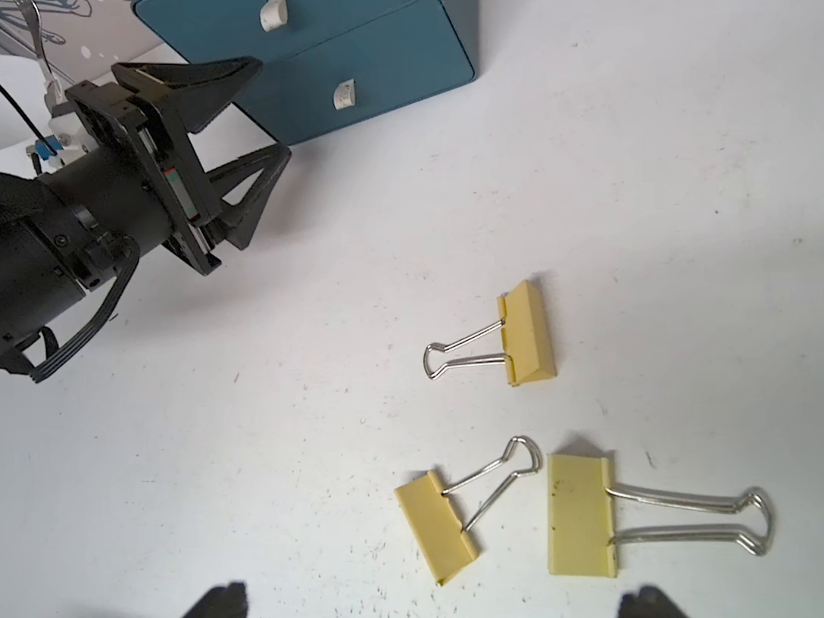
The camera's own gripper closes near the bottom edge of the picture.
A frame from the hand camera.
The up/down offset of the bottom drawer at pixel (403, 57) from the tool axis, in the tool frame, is 8.2 cm up.
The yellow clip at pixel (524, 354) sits 19.9 cm from the gripper's fingertips.
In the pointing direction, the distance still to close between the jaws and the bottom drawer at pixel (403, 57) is 33.5 cm.
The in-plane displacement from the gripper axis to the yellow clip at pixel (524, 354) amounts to 5.2 cm to the right and 5.5 cm down.
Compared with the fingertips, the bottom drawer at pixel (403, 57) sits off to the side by 2.1 cm to the left.
